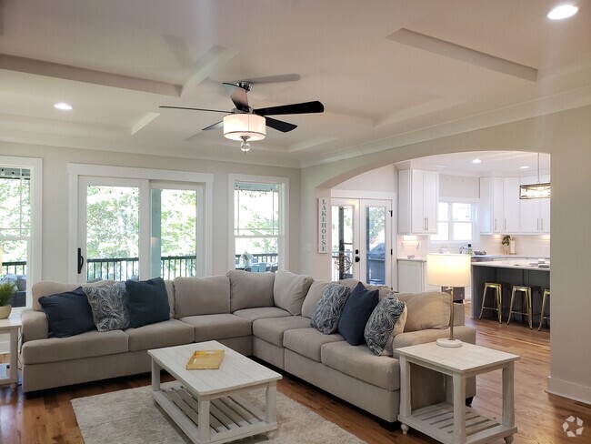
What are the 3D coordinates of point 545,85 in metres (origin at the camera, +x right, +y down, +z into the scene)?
(1.99, -1.09, 3.69)

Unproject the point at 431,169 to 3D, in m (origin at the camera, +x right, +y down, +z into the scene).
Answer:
(2.64, -1.02, 8.98)

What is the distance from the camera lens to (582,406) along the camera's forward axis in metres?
3.72

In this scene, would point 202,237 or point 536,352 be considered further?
point 202,237

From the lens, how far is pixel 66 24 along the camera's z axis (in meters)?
2.78

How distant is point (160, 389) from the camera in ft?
12.5

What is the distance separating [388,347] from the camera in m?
3.53

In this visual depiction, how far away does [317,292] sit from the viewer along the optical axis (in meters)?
4.89

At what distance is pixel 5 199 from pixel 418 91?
15.7 feet

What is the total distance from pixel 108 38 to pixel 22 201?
3394 millimetres

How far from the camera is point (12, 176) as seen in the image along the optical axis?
18.0 feet

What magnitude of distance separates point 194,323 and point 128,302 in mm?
676

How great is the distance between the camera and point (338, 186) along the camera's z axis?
26.8 feet

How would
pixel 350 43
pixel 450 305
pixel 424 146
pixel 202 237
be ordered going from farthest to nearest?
pixel 202 237 > pixel 424 146 > pixel 450 305 > pixel 350 43

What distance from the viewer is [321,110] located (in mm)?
3305

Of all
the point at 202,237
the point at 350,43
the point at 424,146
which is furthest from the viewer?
the point at 202,237

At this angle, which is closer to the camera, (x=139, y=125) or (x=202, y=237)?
(x=139, y=125)

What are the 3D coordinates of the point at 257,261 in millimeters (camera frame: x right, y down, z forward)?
(-593, 622, 7262)

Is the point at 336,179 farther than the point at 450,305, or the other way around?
the point at 336,179

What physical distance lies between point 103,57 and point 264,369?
251 cm

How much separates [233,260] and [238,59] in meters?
4.27

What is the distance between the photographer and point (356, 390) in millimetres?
3504

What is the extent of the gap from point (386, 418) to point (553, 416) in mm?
1360
